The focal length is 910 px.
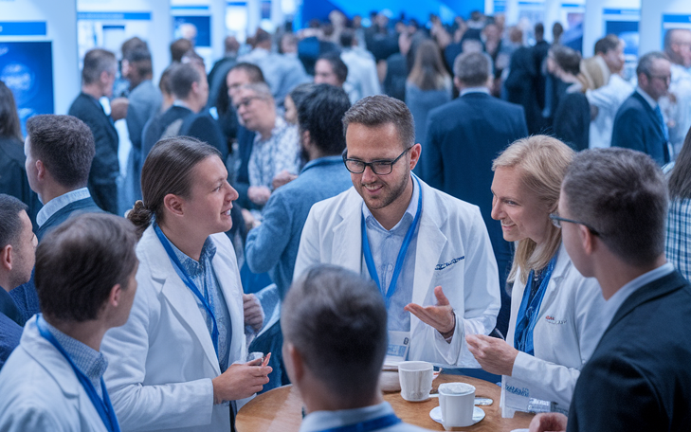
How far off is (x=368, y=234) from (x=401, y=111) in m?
0.39

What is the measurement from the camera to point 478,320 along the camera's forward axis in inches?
107

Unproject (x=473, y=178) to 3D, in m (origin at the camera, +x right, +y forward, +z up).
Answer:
(0.69, 4.85, 0.20)

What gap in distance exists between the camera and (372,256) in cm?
273

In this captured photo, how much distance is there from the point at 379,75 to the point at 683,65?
4990 mm

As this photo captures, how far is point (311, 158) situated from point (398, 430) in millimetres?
2354

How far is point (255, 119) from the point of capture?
4.75 m

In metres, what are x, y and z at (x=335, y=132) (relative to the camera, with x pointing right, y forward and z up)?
(-0.04, 3.47, 0.32)

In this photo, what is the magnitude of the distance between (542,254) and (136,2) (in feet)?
19.7

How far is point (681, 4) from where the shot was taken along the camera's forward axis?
6080 mm

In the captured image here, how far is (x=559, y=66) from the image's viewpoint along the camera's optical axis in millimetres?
7244

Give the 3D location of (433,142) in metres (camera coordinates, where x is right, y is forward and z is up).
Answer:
(0.48, 4.91, 0.40)

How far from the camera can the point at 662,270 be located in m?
1.56

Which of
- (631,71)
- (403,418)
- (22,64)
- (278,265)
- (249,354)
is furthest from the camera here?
(631,71)

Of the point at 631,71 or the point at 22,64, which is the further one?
the point at 631,71

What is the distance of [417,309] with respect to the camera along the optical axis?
2.38 meters

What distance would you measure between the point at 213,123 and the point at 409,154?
2.42m

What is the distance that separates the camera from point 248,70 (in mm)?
5481

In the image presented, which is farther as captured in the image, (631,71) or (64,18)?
(631,71)

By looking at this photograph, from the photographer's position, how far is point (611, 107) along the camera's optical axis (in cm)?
696

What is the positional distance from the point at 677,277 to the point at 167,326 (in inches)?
47.1

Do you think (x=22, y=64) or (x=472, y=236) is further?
(x=22, y=64)

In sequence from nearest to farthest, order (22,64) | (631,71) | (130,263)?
1. (130,263)
2. (22,64)
3. (631,71)
